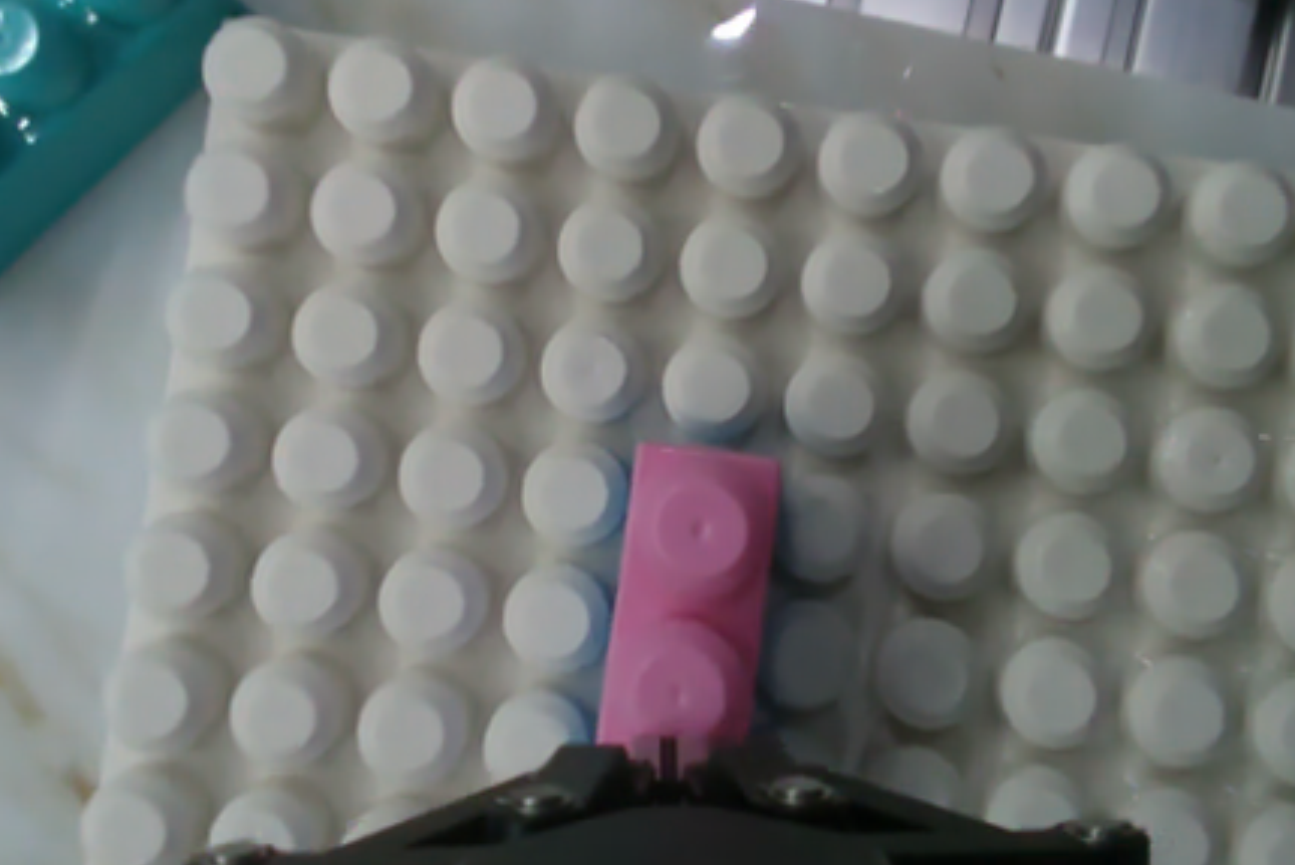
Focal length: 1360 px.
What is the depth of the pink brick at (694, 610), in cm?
28.7
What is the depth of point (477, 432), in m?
0.349
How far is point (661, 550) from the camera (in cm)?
27.2
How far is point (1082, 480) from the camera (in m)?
0.346
